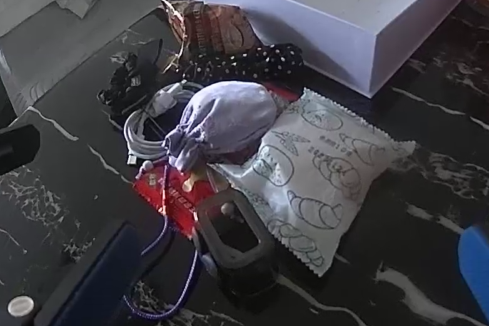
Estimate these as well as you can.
Input: Looking from the camera, where would a wedge on the white snack packet at x=321, y=173 stop it from drifting sideways into the lilac drawstring pouch, left or right?
Output: left
Input: After a quarter turn to the left, which edge would the white snack packet at x=321, y=173 be closer to, the top or bottom?
Output: top
Input: Which is safer from a crop that removes the top part of the photo, the lilac drawstring pouch or the white snack packet at x=321, y=173?
Output: the white snack packet
Input: If rows were numbered upward starting from the bottom edge, which of the lilac drawstring pouch or the white snack packet at x=321, y=173 would be in a higher-numbered row?
Output: the lilac drawstring pouch
